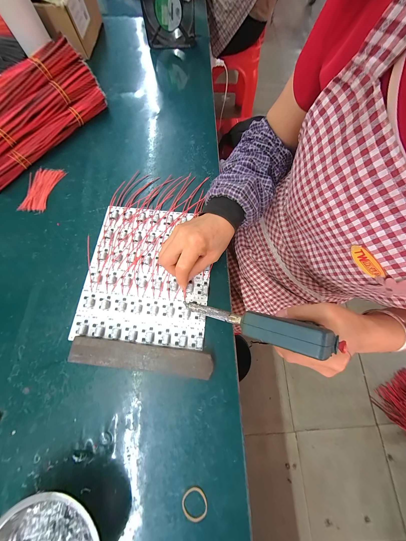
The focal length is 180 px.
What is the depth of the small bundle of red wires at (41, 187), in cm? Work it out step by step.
Edges: (17, 210), (65, 172)
Real span ≈ 12.0 cm
Apparent span = √((65 - 17)² + (210 - 172)²) = 61 px
Distance from the camera = focal length · real span / apparent span = 180 · 12.0 / 61 = 35.4 cm
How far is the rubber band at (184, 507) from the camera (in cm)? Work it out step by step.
Edges: (194, 485), (194, 523)
Real span ≈ 4.5 cm
Apparent span = 523 - 485 = 38 px
Distance from the camera = focal length · real span / apparent span = 180 · 4.5 / 38 = 21.3 cm
